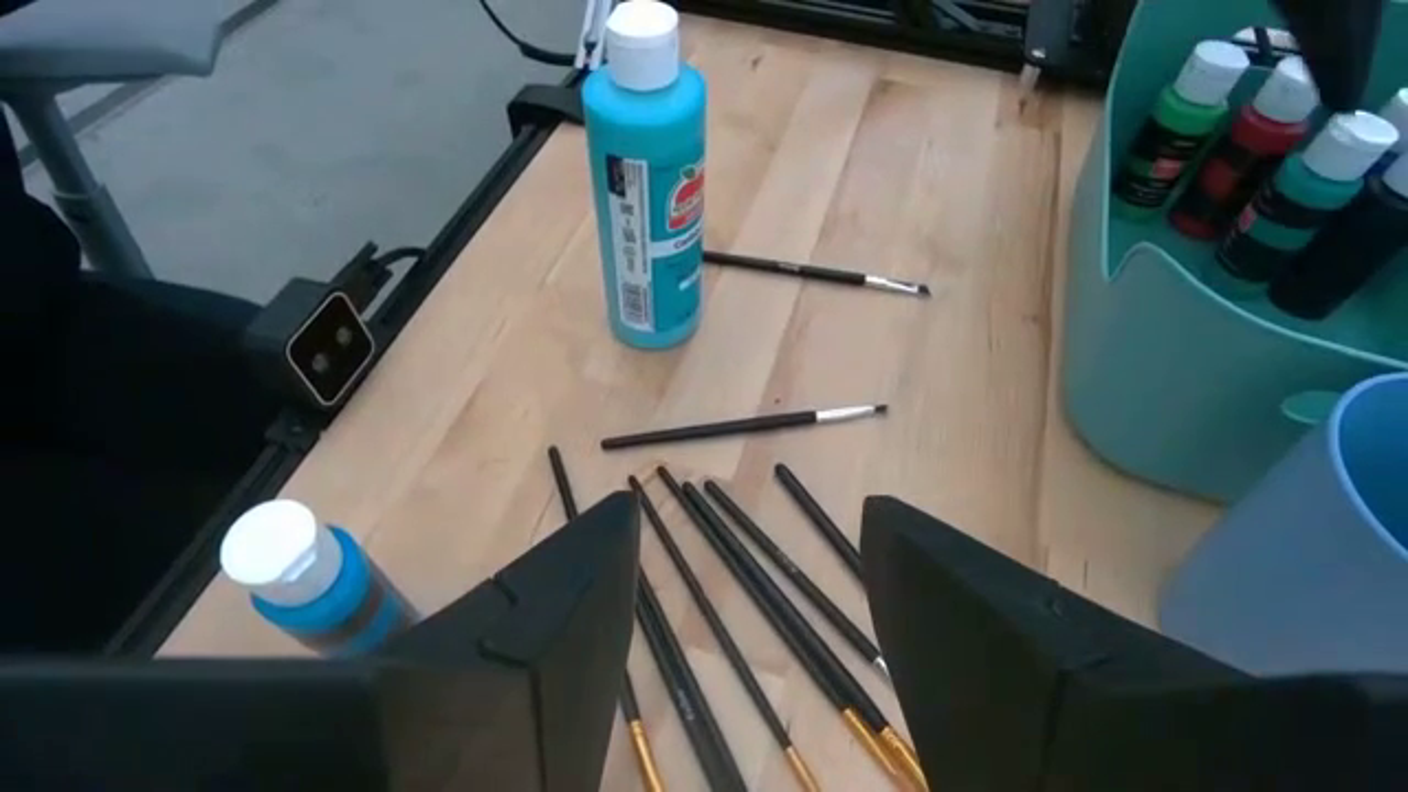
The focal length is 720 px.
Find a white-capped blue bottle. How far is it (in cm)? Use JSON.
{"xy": [643, 97], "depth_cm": 27.1}
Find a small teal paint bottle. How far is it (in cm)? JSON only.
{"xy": [295, 559], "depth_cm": 20.4}
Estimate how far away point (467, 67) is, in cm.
202.3
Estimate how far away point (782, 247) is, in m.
0.425
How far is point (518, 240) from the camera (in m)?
0.426
